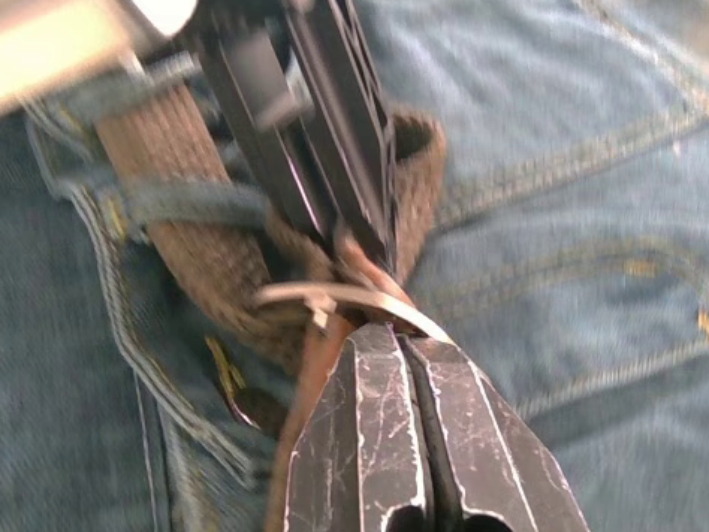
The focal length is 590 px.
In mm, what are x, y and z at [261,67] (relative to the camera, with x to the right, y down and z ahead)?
(-22, -46, 136)

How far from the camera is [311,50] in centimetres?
13.1

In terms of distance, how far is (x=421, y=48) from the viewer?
0.776 feet

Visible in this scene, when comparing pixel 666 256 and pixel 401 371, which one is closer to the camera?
pixel 401 371

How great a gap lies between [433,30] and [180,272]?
0.510ft

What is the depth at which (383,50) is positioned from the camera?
23.5cm

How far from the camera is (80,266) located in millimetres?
165

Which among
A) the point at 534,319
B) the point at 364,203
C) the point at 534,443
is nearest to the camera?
the point at 534,443

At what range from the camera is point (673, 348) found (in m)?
0.17

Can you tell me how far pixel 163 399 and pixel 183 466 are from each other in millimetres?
18

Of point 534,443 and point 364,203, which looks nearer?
point 534,443

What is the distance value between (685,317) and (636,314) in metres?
0.02

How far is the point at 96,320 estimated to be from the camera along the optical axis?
157mm

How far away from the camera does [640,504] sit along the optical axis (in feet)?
0.48

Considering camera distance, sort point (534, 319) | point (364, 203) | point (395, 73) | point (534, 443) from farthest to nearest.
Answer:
point (395, 73) → point (534, 319) → point (364, 203) → point (534, 443)

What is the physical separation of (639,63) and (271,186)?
181 mm

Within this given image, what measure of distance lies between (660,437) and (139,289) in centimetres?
14.7

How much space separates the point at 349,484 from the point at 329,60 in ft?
0.33

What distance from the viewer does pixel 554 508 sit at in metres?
0.06

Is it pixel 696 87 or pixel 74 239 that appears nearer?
pixel 74 239

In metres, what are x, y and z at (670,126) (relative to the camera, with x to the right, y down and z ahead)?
(0.122, -0.054, 0.223)

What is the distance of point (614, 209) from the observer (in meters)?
0.20

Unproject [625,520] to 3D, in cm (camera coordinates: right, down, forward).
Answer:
(6.9, 6.4, 14.5)
